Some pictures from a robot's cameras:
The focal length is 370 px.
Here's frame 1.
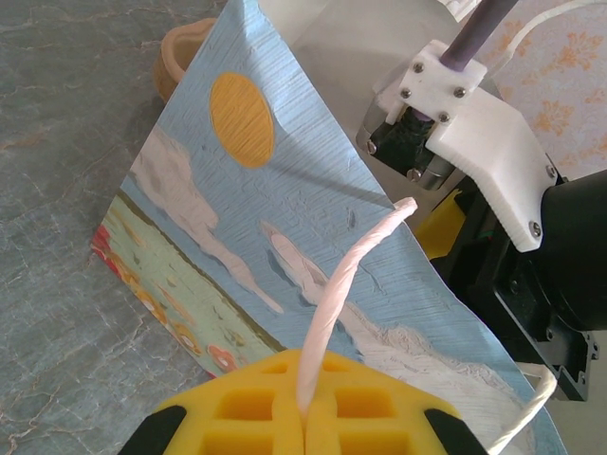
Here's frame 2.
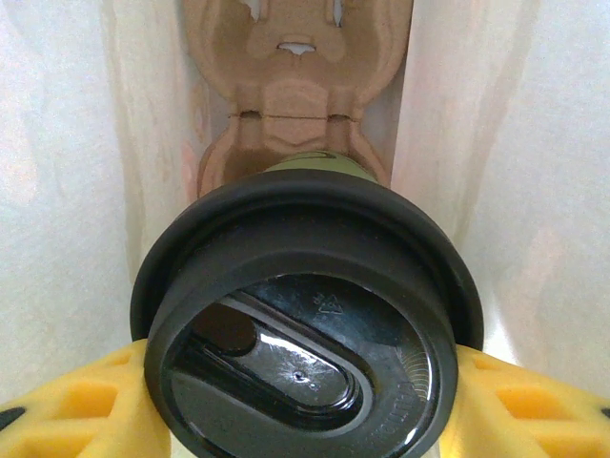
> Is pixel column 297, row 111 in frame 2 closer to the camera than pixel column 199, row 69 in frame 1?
no
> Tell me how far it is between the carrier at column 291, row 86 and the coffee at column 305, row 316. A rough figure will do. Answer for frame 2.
141 mm
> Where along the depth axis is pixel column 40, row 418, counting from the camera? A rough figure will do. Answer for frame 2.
62 mm
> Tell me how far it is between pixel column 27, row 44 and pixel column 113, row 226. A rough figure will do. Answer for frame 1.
206 mm
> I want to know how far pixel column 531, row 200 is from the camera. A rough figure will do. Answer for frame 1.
135 mm
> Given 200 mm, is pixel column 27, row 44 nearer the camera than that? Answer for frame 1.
no
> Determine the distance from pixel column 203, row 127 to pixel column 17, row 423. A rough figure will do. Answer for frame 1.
252 mm
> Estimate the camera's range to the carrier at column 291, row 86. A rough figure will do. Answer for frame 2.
188 mm
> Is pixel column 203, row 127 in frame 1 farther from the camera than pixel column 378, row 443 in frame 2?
yes
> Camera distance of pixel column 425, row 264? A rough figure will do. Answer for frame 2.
83 mm
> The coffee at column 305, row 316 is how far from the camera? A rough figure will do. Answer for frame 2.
79 mm
